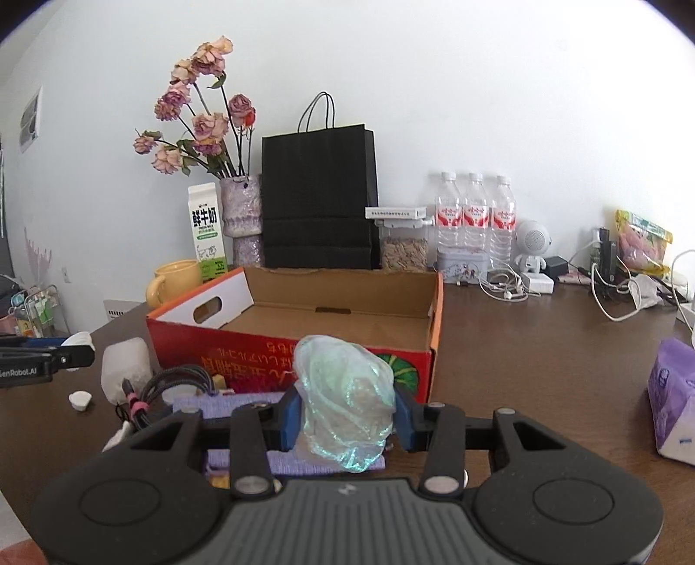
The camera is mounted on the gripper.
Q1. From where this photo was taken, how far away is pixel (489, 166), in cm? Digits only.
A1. 63.4

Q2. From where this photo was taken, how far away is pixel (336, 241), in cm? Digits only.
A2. 67.9

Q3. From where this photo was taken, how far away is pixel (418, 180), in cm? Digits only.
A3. 69.2

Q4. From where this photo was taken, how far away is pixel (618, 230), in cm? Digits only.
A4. 56.3

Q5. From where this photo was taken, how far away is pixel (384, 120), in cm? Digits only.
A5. 65.4

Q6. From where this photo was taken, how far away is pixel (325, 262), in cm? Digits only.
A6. 70.3

